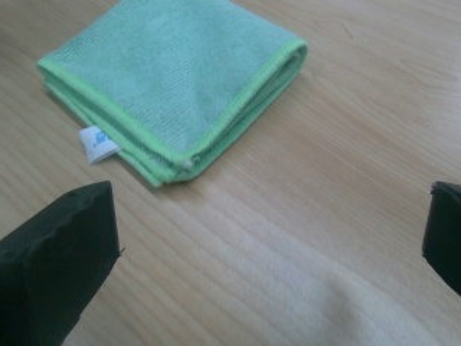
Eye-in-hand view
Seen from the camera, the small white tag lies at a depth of 171 millimeters.
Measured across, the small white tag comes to 14 millimeters.
